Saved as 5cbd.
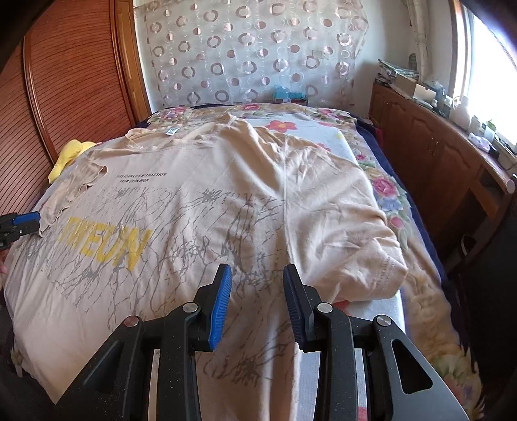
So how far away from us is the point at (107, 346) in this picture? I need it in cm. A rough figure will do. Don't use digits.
Five centimetres
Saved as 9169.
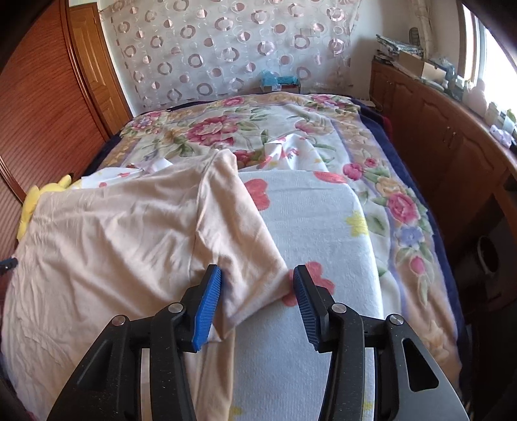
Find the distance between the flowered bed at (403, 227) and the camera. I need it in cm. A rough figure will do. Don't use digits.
Forty-eight centimetres
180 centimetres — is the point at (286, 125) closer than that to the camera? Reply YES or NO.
YES
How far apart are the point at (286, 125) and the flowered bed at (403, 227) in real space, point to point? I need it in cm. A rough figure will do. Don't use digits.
Sixty-six centimetres
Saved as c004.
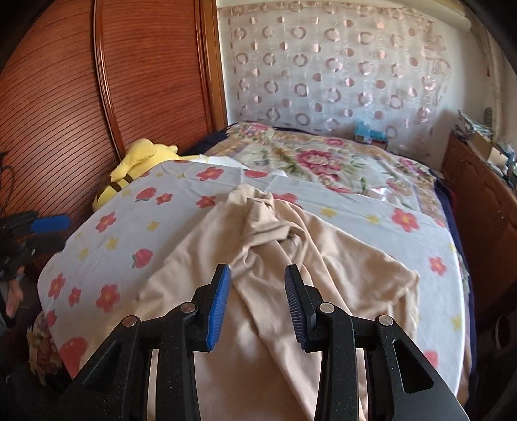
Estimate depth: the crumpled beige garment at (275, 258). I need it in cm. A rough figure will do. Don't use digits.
Eighteen centimetres
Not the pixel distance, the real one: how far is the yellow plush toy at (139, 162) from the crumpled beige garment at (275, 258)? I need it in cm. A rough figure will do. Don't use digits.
Fifty-nine centimetres
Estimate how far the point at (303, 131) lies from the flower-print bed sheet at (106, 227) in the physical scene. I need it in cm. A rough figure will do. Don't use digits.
One hundred thirty centimetres
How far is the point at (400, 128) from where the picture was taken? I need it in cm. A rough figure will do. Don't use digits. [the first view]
One hundred eleven centimetres
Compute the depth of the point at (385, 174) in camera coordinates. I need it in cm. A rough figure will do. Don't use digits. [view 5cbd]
Sixty-seven centimetres
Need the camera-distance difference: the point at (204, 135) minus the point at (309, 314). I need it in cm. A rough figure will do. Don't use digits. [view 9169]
Seventy-nine centimetres
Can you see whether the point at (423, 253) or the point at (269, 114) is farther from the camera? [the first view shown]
The point at (269, 114)
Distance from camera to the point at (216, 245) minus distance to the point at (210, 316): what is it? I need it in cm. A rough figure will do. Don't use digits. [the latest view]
Sixteen centimetres
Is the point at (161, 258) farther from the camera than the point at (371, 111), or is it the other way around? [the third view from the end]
The point at (371, 111)
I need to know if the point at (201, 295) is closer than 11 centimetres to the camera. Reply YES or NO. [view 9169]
YES
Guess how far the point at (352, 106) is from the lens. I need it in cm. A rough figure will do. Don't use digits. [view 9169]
Eighty-nine centimetres
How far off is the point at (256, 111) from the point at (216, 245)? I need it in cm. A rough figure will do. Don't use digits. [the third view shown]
Two hundred eight centimetres
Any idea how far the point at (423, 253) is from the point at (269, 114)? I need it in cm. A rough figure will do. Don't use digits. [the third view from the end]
One hundred six centimetres
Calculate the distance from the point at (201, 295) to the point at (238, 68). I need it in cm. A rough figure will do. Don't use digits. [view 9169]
One hundred eighty-six centimetres
